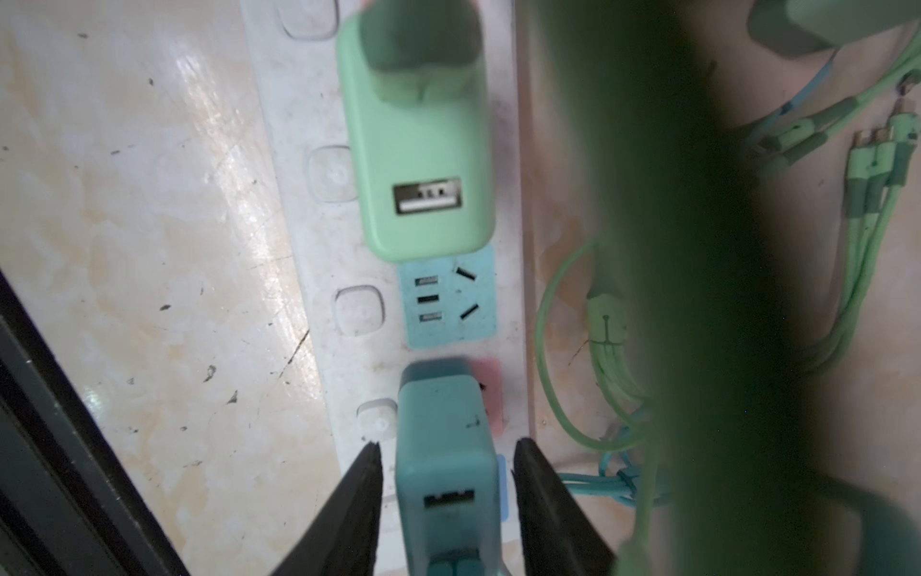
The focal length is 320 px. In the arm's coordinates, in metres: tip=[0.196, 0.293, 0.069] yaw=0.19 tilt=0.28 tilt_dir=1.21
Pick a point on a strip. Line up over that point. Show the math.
Strip: at (299, 75)
Spot straight below the gripper: (443, 457)
Gap right in the image: about -0.038 m
Gap up in the image: about 0.101 m
Image right, in the arm's axes = (cos(yaw), sin(yaw)) = (cos(0.19), sin(0.19)) = (0.982, 0.189)
Image up, in the arm's axes = (-sin(yaw), cos(yaw)) = (-0.189, 0.982)
Move = gap right * image right + gap up * image up = -0.038 * (0.982, 0.189) + 0.101 * (-0.189, 0.982) = (-0.056, 0.092) m
Target = tip + move = (0.196, 0.293) + (-0.056, 0.092) = (0.140, 0.385) m
Distance to move = sqrt((-0.056)^2 + 0.092^2) = 0.108 m
Lined up already (within 0.02 m)? 0.108 >= 0.02, so no
